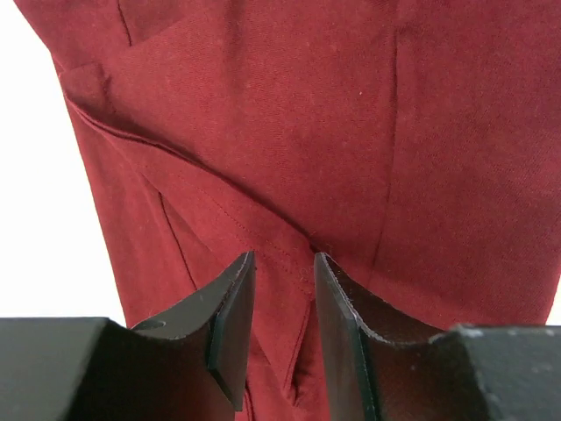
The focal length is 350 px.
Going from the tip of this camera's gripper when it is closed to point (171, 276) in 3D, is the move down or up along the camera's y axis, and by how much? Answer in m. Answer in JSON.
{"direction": "down", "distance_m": 0.022}

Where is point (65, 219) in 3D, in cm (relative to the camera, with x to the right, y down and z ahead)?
(-17.4, 0.3, 26.7)

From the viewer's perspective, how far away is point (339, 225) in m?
0.160

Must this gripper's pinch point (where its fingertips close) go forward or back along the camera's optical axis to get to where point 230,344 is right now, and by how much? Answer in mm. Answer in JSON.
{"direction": "back", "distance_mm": 66}

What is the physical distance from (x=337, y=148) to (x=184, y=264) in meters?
0.123

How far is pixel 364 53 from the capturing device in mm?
129

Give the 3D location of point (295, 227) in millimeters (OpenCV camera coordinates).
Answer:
(4, 6, 171)

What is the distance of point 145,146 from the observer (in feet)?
0.622

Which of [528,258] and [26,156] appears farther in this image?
[26,156]

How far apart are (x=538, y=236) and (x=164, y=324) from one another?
0.129m

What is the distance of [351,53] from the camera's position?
0.431 feet

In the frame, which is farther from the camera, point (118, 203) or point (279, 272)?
point (118, 203)

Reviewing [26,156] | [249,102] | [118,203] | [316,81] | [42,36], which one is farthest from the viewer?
[26,156]

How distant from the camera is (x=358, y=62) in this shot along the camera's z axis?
13.1 cm

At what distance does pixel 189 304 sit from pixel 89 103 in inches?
6.38

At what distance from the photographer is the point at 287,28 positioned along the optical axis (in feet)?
0.462

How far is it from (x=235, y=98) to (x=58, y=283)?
0.261 m

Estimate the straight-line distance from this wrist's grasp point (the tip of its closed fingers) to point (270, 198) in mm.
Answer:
35

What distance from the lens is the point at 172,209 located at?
7.99 inches

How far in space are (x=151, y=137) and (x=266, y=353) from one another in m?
0.142

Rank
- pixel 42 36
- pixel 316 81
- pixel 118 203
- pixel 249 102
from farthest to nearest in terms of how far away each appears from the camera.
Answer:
1. pixel 118 203
2. pixel 42 36
3. pixel 249 102
4. pixel 316 81

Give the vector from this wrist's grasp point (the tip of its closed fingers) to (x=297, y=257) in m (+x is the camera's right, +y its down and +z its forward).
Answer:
(0.006, 0.003, 0.025)

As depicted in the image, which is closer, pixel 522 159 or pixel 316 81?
pixel 522 159

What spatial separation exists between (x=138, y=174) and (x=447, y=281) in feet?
0.568

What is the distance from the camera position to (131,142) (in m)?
0.192

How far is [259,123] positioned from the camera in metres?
0.162

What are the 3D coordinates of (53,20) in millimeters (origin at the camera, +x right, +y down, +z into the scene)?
(-122, -102, 177)
